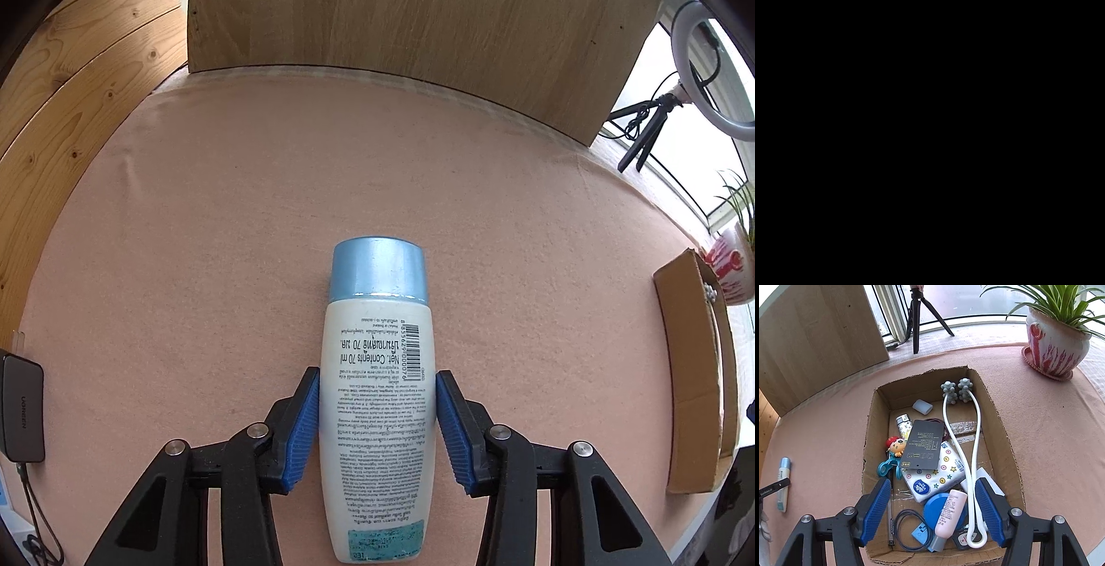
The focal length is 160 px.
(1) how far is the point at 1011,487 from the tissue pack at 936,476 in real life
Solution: around 8.8cm
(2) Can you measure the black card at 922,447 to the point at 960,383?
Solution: around 11.5cm
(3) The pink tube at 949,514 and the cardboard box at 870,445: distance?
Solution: around 13.1cm
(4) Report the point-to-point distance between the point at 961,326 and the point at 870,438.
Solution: around 50.3cm
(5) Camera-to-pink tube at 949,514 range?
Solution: around 14.1cm
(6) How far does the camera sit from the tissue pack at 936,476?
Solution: around 17.9cm
